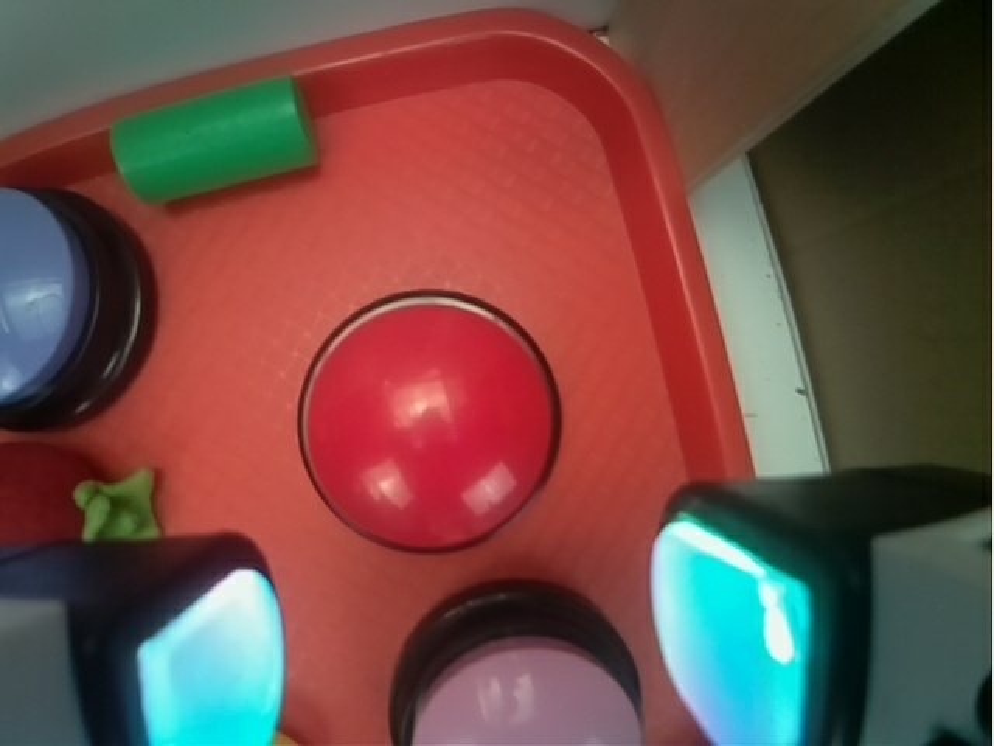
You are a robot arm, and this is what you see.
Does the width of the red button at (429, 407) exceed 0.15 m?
Nope
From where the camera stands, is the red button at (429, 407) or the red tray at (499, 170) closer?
red button
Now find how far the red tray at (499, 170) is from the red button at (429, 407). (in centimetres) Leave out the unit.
9.9
